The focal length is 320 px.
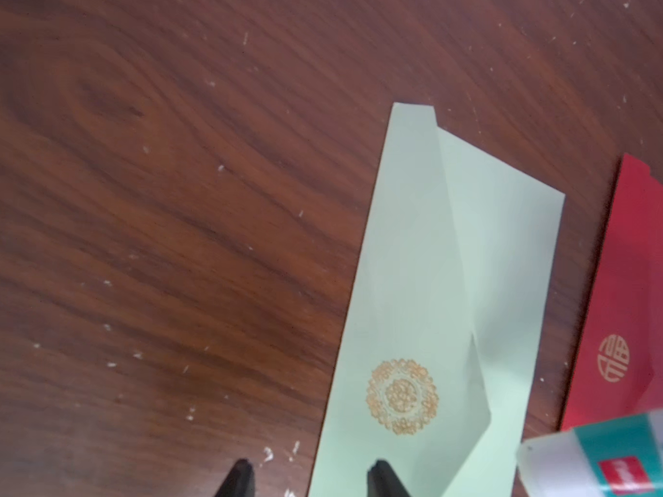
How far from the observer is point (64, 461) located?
9.0 centimetres

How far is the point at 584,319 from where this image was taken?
0.628 ft

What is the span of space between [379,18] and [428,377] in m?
0.15

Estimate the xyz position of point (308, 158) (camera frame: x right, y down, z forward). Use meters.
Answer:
(-0.010, -0.032, 0.132)

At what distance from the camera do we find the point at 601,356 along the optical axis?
0.635 ft

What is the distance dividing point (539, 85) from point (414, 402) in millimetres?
165

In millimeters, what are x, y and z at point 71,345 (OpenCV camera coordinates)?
(-82, 29, 94)

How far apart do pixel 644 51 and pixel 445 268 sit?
0.19 m

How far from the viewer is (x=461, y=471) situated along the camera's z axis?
0.494 feet

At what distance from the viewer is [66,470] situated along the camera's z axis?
90 millimetres

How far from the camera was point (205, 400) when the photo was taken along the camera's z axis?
109 mm

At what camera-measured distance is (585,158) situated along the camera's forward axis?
199mm

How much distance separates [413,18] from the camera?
0.16 meters

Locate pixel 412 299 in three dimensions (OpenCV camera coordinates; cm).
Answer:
(3.5, 2.2, 14.6)

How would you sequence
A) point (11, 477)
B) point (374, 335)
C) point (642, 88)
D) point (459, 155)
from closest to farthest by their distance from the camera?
point (11, 477) → point (374, 335) → point (459, 155) → point (642, 88)

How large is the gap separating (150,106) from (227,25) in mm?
40

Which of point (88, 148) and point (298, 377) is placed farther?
point (298, 377)

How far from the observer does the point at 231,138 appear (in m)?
0.12

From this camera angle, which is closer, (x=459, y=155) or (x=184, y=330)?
(x=184, y=330)

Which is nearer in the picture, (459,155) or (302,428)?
(302,428)

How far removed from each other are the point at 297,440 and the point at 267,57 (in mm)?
138

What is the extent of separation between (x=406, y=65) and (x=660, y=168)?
19.0 centimetres

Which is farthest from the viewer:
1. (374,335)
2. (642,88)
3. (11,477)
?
(642,88)
